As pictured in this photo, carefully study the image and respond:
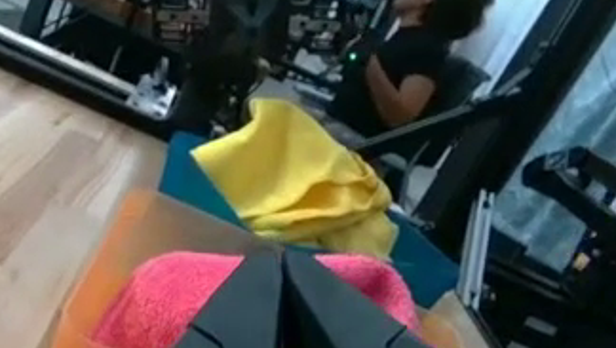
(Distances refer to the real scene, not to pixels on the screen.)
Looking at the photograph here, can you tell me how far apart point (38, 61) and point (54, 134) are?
200mm

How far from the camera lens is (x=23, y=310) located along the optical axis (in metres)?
0.358

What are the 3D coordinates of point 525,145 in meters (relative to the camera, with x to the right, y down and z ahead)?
(0.266, -0.035, 0.804)

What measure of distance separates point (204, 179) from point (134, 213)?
0.369ft

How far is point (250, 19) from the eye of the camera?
0.534m

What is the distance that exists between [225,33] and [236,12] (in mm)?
26

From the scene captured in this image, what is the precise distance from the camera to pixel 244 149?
524 millimetres

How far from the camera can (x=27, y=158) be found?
529 millimetres

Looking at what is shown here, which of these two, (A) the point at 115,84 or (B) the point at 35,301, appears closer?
(B) the point at 35,301

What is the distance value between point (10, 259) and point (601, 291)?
2.523 feet

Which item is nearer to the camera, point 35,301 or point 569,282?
point 35,301

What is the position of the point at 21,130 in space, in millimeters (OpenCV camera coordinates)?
(-282, -43, 576)

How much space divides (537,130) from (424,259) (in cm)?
27.6

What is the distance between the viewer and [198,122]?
0.744 metres

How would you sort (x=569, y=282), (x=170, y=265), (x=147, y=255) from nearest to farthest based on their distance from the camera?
(x=170, y=265)
(x=147, y=255)
(x=569, y=282)

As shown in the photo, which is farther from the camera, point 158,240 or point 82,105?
point 82,105

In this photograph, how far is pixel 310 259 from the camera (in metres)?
0.100

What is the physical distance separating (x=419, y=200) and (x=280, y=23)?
0.382 meters

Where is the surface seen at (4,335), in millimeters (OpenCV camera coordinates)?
(-174, 93, 333)

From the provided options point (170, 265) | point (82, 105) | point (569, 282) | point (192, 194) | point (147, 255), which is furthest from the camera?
point (569, 282)

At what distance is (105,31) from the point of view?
1918 millimetres

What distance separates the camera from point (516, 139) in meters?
0.800

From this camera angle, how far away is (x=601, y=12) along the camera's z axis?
2.510 feet
